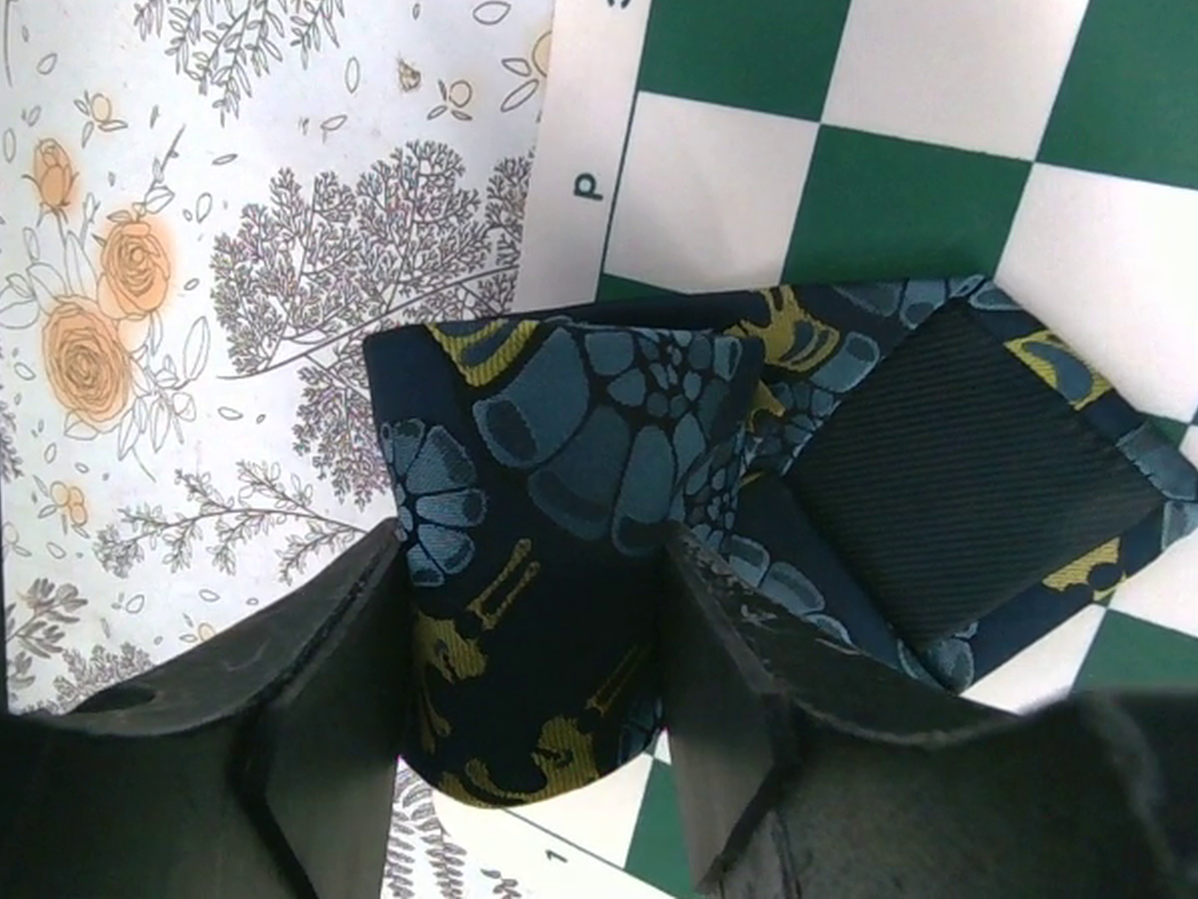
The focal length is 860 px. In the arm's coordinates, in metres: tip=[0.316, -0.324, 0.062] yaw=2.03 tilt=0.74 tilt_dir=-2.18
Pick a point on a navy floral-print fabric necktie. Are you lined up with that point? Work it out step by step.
Navy floral-print fabric necktie: pixel (878, 437)
Going straight down, the gripper lands at: (536, 535)
Gap right in the picture: about 0.052 m
Gap up in the picture: about 0.013 m
Picture right, in the arm's axes = (cos(yaw), sin(yaw)) = (cos(2.03), sin(2.03)) = (-0.443, 0.896)
Picture up, in the arm's axes = (-sin(yaw), cos(yaw)) = (-0.896, -0.443)
Move = gap right * picture right + gap up * picture up = 0.052 * (-0.443, 0.896) + 0.013 * (-0.896, -0.443) = (-0.035, 0.041) m
Target = tip + move = (0.316, -0.324) + (-0.035, 0.041) = (0.281, -0.283) m
Distance to move = sqrt((-0.035)^2 + 0.041^2) = 0.054 m
Lined up (within 0.02 m)? 0.054 >= 0.02, so no
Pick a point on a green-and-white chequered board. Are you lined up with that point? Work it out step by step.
Green-and-white chequered board: pixel (1078, 117)
Going straight down, the gripper lands at: (536, 535)
Gap right in the picture: about 0.078 m
Gap up in the picture: about 0.071 m
Picture right, in the arm's axes = (cos(yaw), sin(yaw)) = (cos(2.03), sin(2.03)) = (-0.443, 0.896)
Picture up, in the arm's axes = (-sin(yaw), cos(yaw)) = (-0.896, -0.443)
Move = gap right * picture right + gap up * picture up = 0.078 * (-0.443, 0.896) + 0.071 * (-0.896, -0.443) = (-0.098, 0.038) m
Target = tip + move = (0.316, -0.324) + (-0.098, 0.038) = (0.218, -0.286) m
Distance to move = sqrt((-0.098)^2 + 0.038^2) = 0.105 m
Lined up (within 0.02 m)? 0.105 >= 0.02, so no
